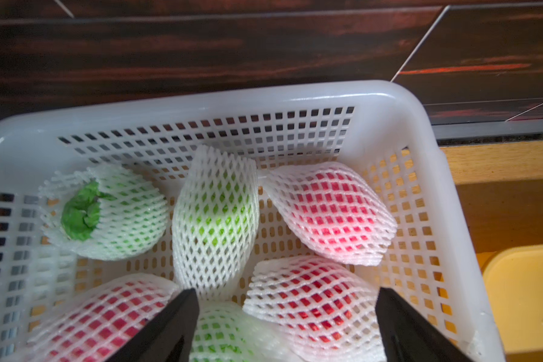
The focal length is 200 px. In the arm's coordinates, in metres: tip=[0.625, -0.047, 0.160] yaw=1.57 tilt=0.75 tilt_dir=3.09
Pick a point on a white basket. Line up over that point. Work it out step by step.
White basket: at (299, 95)
Where the gripper would land: (279, 276)
Error right in the image ≈ 0.015 m
Error up in the image ≈ 0.130 m
Image right, in the arm's axes = (cos(yaw), sin(yaw)) = (cos(1.57), sin(1.57)) = (0.001, 1.000)
Image up, in the arm's axes = (-sin(yaw), cos(yaw)) = (-1.000, 0.001)
Move = error right × image right + error up × image up = 0.015 × (0.001, 1.000) + 0.130 × (-1.000, 0.001) = (-0.130, 0.015) m
Goal = tip + move = (0.625, -0.047) + (-0.130, 0.015) = (0.495, -0.032) m
Length of the move = √((-0.130)² + 0.015²) = 0.131 m
Lined up before moving (within 0.02 m)? 0.131 ≥ 0.02, so no
